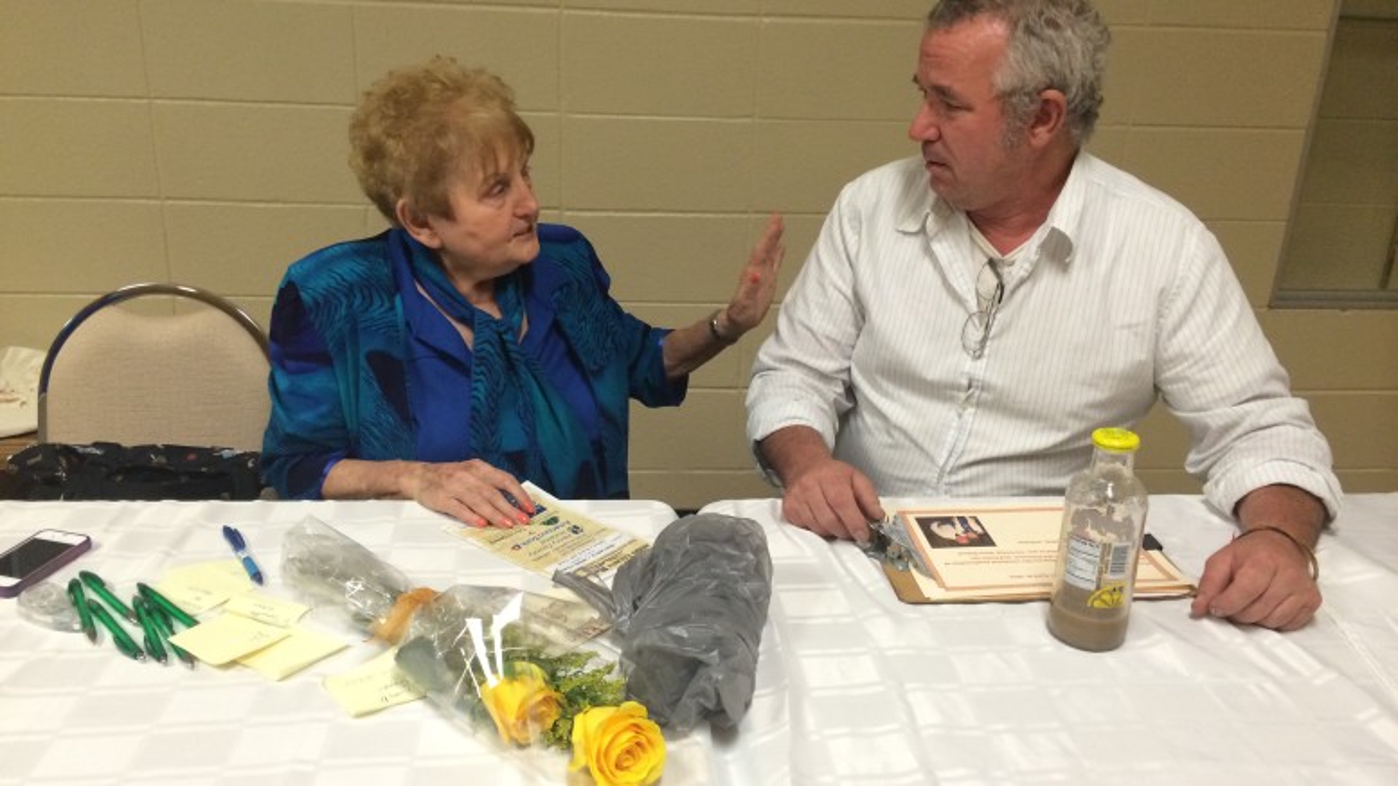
- Need to know how long the glass bottle is before moving on.
1: 17.9 cm
2: 8.4 cm
- 1
- What gripper opening do I need for the glass bottle?
1: 6.5 cm
2: 11.2 cm
- 1
- How far off is the gray plastic bag seen at (690,619) from whoever took this picture?
1: 113.4 cm
2: 247.8 cm
- 1
